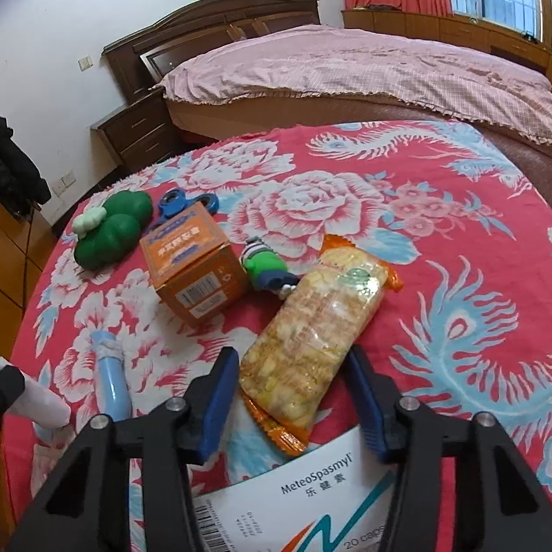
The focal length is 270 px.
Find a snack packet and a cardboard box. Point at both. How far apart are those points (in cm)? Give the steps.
Snack packet: pixel (288, 371), depth ≈ 11.1 cm
Cardboard box: pixel (197, 273), depth ≈ 12.5 cm
Difference across the image ≈ 6.1 cm
Depth difference = 12.5 − 11.1 = 1.4 cm
Straight-line distance = √(difference across the image² + depth difference²) = √(6.1² + 1.4²) = 6.3 cm
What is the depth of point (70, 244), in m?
0.255
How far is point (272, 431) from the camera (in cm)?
10.6
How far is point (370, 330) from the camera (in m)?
0.134
